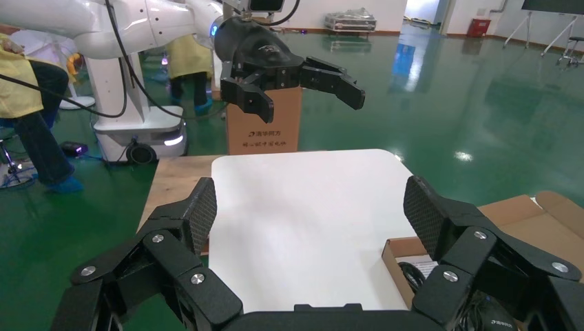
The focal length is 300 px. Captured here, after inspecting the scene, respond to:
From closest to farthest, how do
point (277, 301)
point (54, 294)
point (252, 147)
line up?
point (277, 301) < point (54, 294) < point (252, 147)

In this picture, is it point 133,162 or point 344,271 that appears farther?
point 133,162

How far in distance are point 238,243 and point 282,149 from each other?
1.191m

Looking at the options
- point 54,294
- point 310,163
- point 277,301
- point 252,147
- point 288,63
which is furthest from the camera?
point 252,147

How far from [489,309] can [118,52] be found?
78.0 cm

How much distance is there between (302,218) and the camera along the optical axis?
70.9cm

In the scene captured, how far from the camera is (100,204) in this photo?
178.3 centimetres

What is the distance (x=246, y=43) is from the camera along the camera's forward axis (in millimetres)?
366

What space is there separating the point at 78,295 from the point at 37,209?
86.69 inches

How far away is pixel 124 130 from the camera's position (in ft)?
6.749

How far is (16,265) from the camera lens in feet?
4.602

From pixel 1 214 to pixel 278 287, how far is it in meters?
2.008

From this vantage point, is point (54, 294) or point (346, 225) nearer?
point (346, 225)

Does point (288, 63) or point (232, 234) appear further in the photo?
point (232, 234)

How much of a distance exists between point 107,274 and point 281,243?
57.4cm

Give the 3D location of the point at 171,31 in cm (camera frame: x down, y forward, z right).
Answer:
(-24.5, 53.1, -21.8)

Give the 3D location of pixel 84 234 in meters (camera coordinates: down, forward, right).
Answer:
(0.346, 1.577, -1.110)

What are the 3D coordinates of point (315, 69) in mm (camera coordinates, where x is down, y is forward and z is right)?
(-113, 345, 24)

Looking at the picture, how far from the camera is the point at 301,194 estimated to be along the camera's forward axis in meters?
0.789

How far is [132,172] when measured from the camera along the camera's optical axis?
2.061m

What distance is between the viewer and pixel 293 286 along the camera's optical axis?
557 mm

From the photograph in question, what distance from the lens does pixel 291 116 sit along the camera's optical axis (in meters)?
1.664

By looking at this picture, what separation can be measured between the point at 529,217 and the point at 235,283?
2.259 feet
